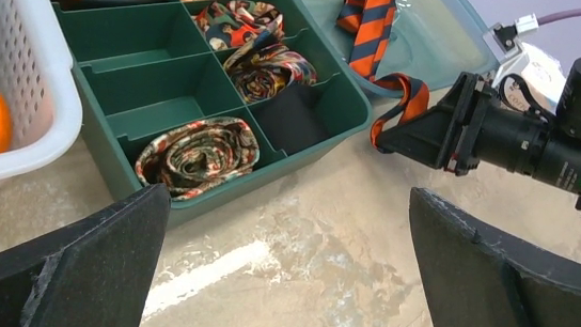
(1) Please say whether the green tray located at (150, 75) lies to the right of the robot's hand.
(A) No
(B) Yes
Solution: A
